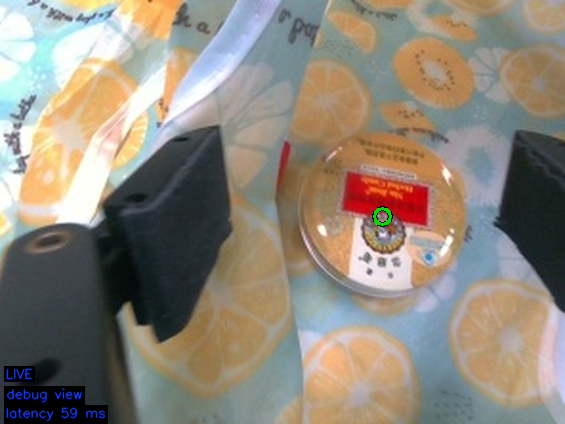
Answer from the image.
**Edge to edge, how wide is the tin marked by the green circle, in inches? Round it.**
3

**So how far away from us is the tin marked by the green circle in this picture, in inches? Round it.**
7

